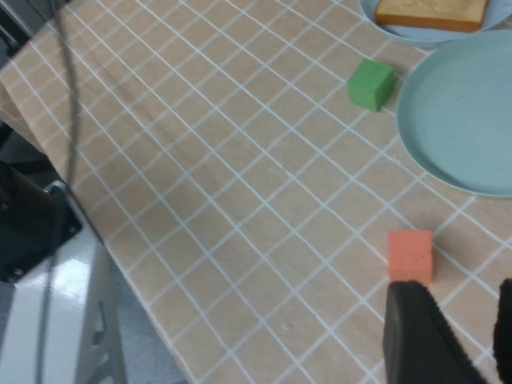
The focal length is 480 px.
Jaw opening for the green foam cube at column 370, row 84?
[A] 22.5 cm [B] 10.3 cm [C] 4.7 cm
C
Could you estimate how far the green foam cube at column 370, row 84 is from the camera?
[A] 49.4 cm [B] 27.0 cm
A
